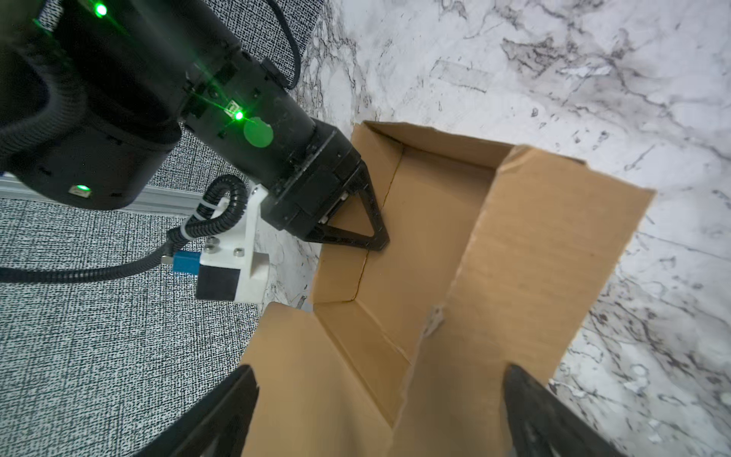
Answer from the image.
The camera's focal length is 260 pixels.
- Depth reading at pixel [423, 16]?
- 21.6 cm.
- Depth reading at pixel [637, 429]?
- 11.2 cm.
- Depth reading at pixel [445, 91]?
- 19.4 cm.
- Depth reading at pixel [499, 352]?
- 8.2 cm.
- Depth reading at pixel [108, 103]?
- 12.0 cm.
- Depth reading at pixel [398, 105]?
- 22.8 cm.
